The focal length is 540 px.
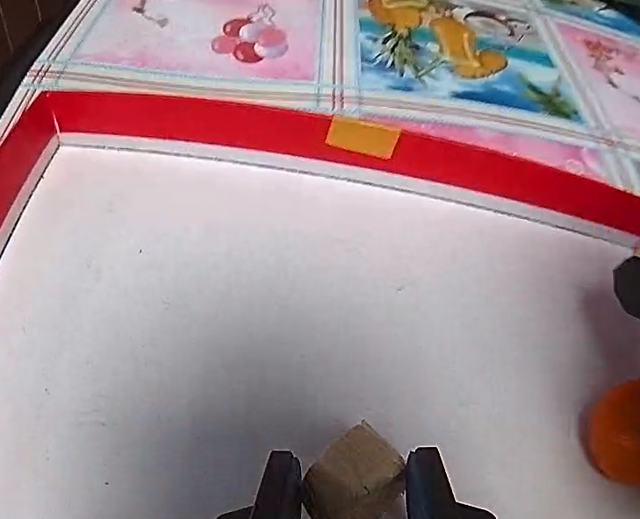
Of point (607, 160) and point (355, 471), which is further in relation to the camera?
point (607, 160)

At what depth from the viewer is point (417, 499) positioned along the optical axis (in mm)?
93

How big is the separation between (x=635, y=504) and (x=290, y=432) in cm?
11.5

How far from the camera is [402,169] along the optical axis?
20.0cm

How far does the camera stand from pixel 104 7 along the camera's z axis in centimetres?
26.9

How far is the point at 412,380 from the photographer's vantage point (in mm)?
159

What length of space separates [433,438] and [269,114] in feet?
0.40

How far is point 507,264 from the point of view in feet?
0.63

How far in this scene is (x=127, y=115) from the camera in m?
0.19

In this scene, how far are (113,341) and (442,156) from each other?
13.0cm

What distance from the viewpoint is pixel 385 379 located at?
0.521 feet

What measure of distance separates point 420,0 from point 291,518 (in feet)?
1.06

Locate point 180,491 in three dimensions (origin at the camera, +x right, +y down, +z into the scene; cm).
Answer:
(-3.9, 6.2, 13.3)

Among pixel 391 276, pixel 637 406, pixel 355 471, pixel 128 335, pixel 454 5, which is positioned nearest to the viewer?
pixel 355 471

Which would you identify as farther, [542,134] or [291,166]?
[542,134]

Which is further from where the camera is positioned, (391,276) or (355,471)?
(391,276)

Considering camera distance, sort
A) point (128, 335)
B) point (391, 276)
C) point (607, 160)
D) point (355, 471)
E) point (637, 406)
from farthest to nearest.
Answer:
point (607, 160), point (391, 276), point (128, 335), point (637, 406), point (355, 471)

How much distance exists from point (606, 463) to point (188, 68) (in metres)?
0.24

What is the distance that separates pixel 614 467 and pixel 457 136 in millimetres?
159

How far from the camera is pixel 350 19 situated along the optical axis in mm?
294

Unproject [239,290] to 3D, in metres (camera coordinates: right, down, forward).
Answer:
(-0.026, 0.010, 0.172)

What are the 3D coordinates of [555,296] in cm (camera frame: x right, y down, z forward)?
(8.6, 1.2, 18.5)

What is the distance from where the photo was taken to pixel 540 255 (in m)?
0.20
